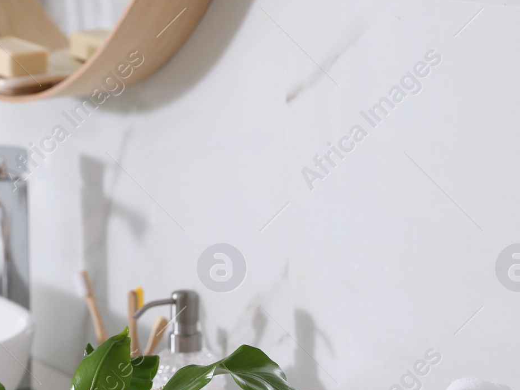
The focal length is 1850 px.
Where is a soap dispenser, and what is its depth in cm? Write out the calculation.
Location: (181, 337)
Opposite edges: (171, 378), (182, 288)
Apparent span = sqrt((182 - 171)**2 + (378 - 288)**2) = 91 px
Actual span ~ 7.2 cm
Distance from the camera = focal length * actual span / apparent span = 1850 * 7.2 / 91 = 146.4 cm
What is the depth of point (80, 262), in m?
1.754
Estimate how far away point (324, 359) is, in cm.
143.3
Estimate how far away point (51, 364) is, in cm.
180.9
